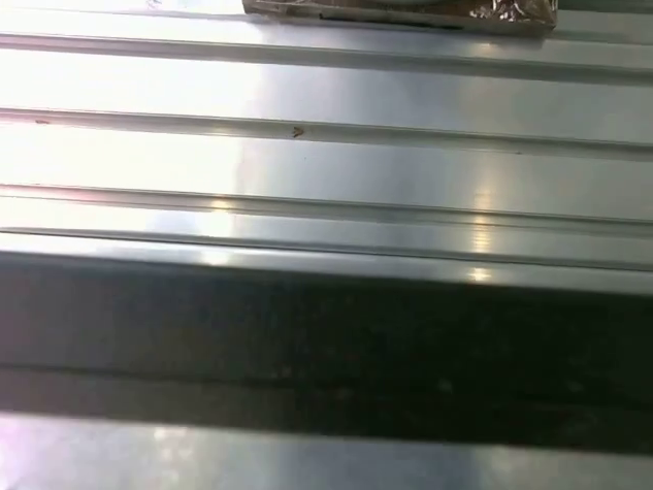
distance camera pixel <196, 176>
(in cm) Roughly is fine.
20 centimetres
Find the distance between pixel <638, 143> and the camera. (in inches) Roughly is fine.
8 inches
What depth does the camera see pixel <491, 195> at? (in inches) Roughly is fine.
8 inches
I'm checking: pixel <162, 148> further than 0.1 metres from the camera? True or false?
true
